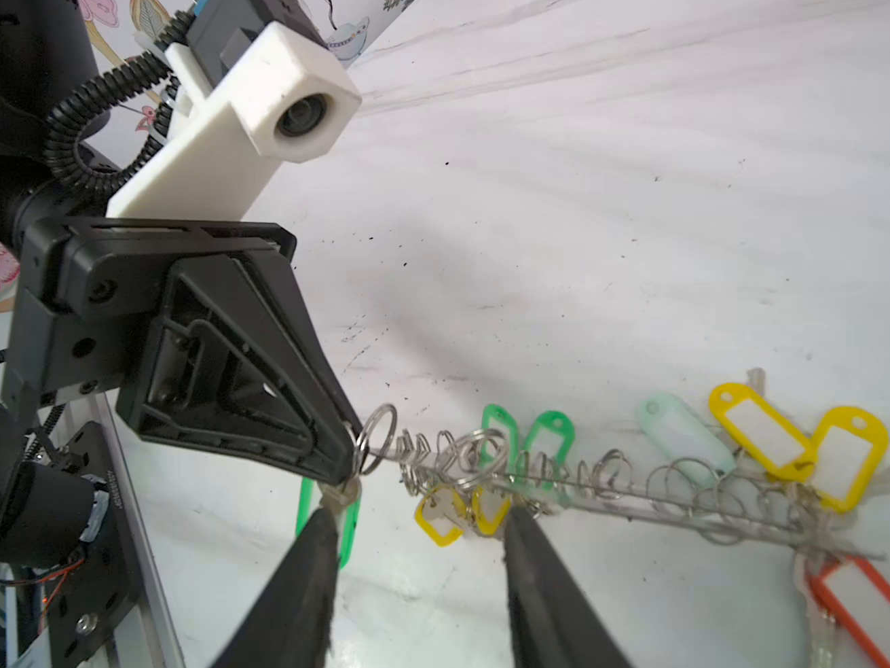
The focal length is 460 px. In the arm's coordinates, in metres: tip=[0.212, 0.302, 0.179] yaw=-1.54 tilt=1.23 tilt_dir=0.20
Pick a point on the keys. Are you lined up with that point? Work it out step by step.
Keys: at (818, 649)
Where the gripper would land if lowered vertically: (569, 628)
Error right in the image ≈ 0.090 m
Error up in the image ≈ -0.011 m
Image right, in the arm's axes = (cos(yaw), sin(yaw)) = (cos(-1.54), sin(-1.54)) = (0.031, -1.000)
Image up, in the arm's axes = (-sin(yaw), cos(yaw)) = (1.000, 0.031)
Move = error right · image right + error up · image up = 0.090 · (0.031, -1.000) + (-0.011) · (1.000, 0.031) = (-0.008, -0.090) m
New position = tip + move = (0.212, 0.302) + (-0.008, -0.090) = (0.204, 0.212) m
Length of the move = √((-0.008)² + (-0.090)²) = 0.090 m
Lined up (within 0.02 m)? 0.090 ≥ 0.02, so no
